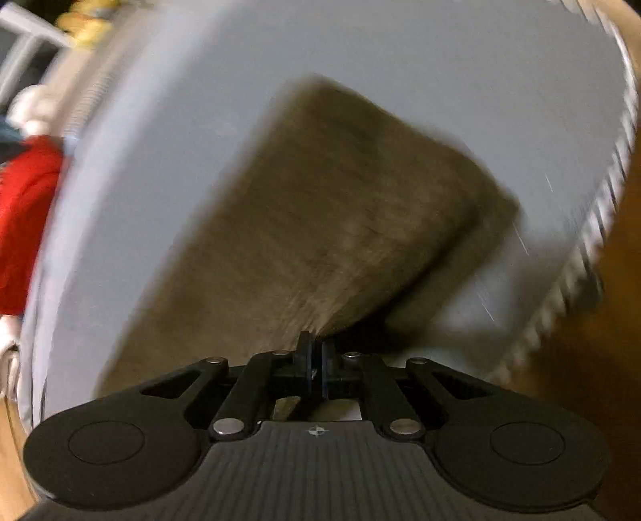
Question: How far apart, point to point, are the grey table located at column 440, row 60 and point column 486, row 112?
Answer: roughly 7.4 centimeters

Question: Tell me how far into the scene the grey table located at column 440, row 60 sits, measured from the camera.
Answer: roughly 20.5 centimeters

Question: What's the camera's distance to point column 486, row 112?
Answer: roughly 18.2 centimeters

